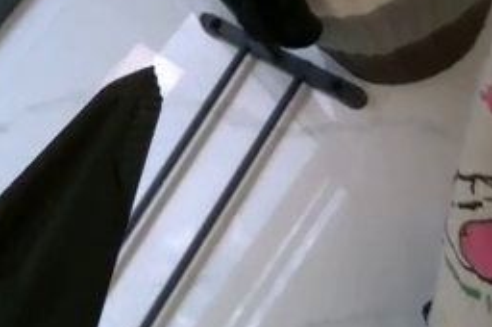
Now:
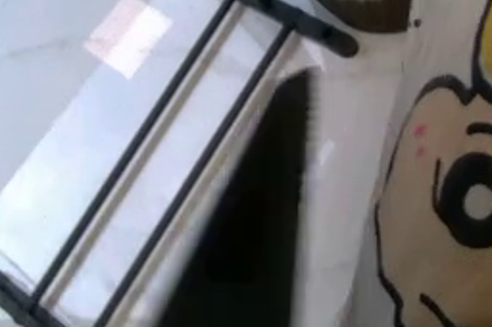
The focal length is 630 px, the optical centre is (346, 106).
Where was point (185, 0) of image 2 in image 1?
[198, 54]
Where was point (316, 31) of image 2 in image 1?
[326, 84]
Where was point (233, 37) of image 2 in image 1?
[245, 88]
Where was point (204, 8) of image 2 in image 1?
[217, 62]
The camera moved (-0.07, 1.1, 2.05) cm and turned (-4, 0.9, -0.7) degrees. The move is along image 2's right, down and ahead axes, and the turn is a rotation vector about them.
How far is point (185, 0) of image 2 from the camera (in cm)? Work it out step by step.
Match in image 1: (198, 54)
Lens distortion: small
With the camera's turn undone = (198, 54) rotated by (4, -0.9, 0.7) degrees = (187, 7)
Disparity in y = 7 − 0 = 7 px, too small to triangulate
Depth by eye ≈ 128.4 cm
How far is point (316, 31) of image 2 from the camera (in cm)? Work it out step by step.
Match in image 1: (326, 84)
Lens distortion: small
With the camera's turn undone = (326, 84) rotated by (4, -0.9, 0.7) degrees = (317, 39)
Disparity in y = 39 − 31 = 8 px, too small to triangulate
Depth by eye ≈ 117.7 cm
